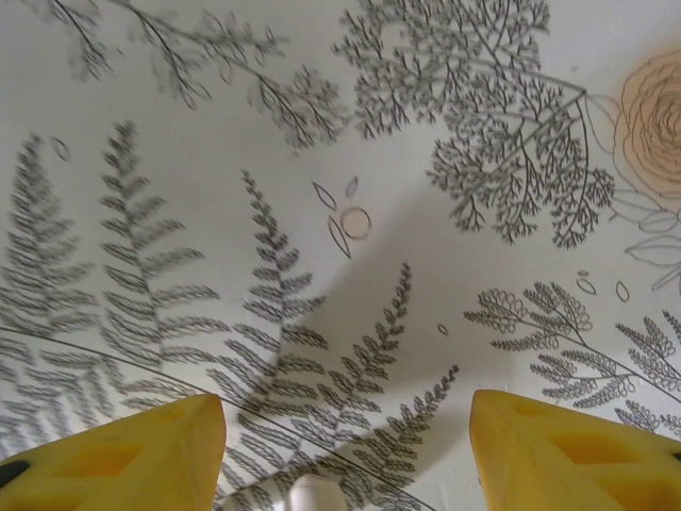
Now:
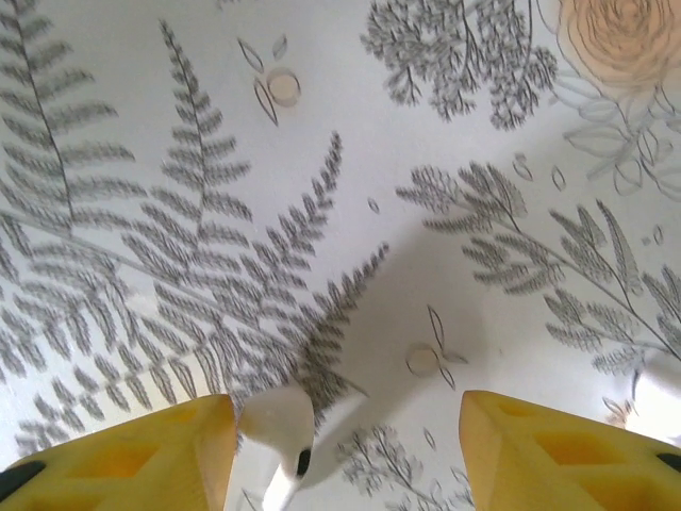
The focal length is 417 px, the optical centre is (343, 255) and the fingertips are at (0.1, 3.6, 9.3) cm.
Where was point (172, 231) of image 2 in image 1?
[253, 362]
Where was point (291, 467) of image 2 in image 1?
out of view
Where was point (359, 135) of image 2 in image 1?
[427, 264]
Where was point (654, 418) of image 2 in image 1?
out of view
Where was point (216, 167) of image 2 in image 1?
[293, 301]
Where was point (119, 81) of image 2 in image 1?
[206, 227]
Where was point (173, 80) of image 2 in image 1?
[255, 223]
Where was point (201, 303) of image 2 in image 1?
[280, 429]
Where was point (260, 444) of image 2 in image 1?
out of view
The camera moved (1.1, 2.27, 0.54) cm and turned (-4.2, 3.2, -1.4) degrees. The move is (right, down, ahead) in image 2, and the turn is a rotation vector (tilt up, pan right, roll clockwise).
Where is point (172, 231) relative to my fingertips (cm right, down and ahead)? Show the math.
Same point in image 1: (253, 362)
Lens distortion: small
With the camera's turn undone = (253, 362) rotated by (4.2, -3.2, 1.4) degrees = (228, 329)
Shift in y = 329 - 231 = 98 px
Pixels from centre = 329 - 255 = 74 px
Depth = (focal length × move down - pixels from centre × move ahead) / shift = (417 × 2.27 - 74 × 0.54) / 98 = (946.59 - 39.96) / 98 = 906.63 / 98 = 9.3 cm
Right of the camera = (x - centre x) × depth / focal length = (172 - 343) × 9.3 / 417 = -3.8 cm
Down from the camera = (y - centre y) × depth / focal length = (231 - 255) × 9.3 / 417 = -0.5 cm
Offset = (right, down, depth) - fingertips = (-3.8, -0.5, 9.3) - (0.1, 3.6, 9.3) = (-3.9, -4.1, 0.0) cm
If I closed now, would that point be between the fingertips? no
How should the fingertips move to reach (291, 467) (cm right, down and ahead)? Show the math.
Same point in image 1: out of view, so can't triangulate
Depth ≈ 9.8 cm
Right of the camera = (x - centre x) × depth / focal length = (291 - 343) × 9.8 / 417 = -1.2 cm
Down from the camera = (y - centre y) × depth / focal length = (467 - 255) × 9.8 / 417 = 5.0 cm
Offset = (right, down, depth) - fingertips = (-1.2, 5.0, 9.8) - (0.1, 3.6, 9.3) = (-1.3, 1.4, 0.5) cm
If I closed now, would that point be between the fingertips? maybe
